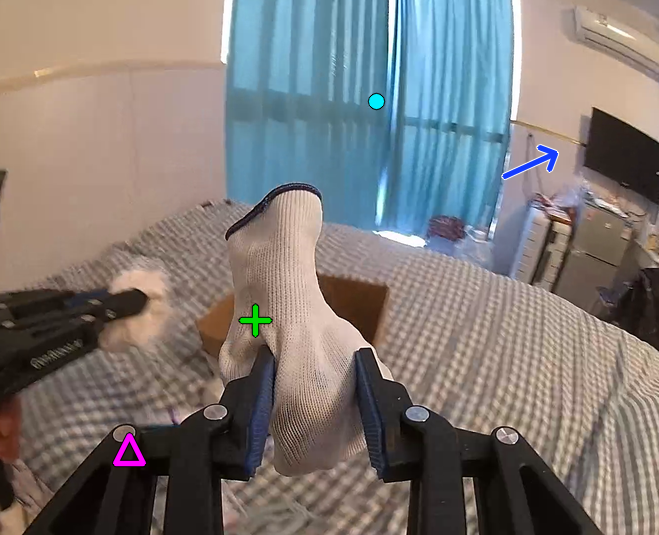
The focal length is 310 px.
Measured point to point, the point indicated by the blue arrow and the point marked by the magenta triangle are 7.6 ft apart.
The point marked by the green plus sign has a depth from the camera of 0.4 ft.
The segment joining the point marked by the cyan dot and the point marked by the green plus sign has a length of 6.9 ft.
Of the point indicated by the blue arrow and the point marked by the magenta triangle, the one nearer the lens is the point marked by the magenta triangle.
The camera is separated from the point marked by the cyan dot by 6.1 ft.
